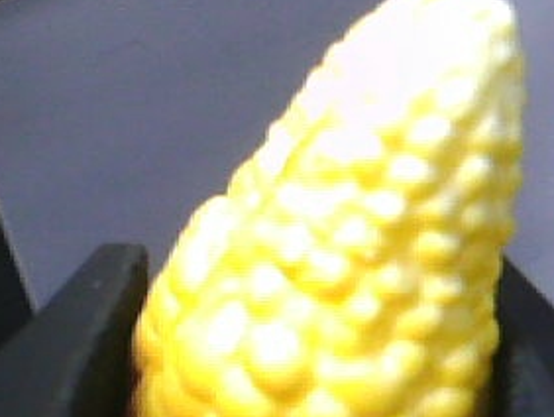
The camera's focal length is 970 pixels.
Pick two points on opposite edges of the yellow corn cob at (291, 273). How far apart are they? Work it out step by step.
True size: about 3.2 cm
Endpoints: (171, 257), (492, 301)
Apparent size = sqrt((492 - 171)^2 + (301 - 257)^2) = 324 px
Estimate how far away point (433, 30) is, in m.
0.090
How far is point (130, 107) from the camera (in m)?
0.971
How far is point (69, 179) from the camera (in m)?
1.001
